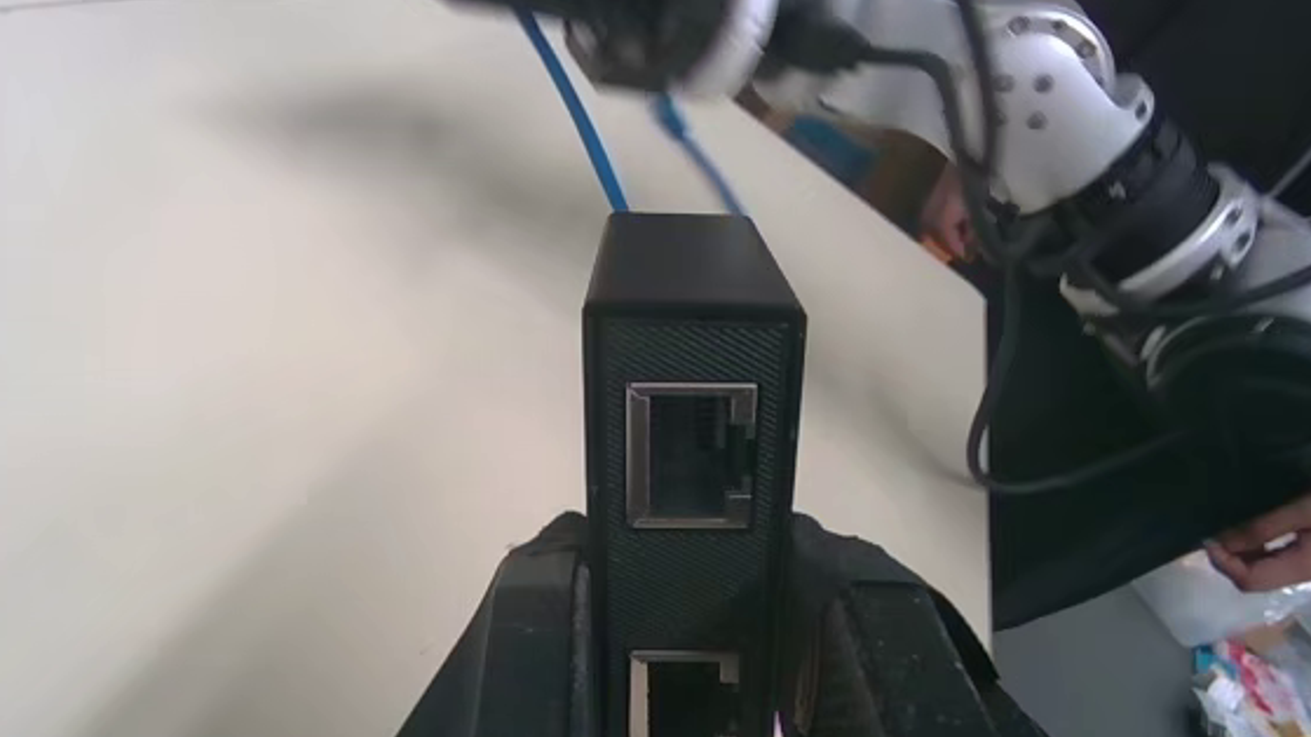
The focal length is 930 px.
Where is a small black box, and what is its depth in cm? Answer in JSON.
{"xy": [693, 320], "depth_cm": 8.0}
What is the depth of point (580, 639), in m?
0.07
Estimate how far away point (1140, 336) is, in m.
0.35
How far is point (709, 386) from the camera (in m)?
0.08
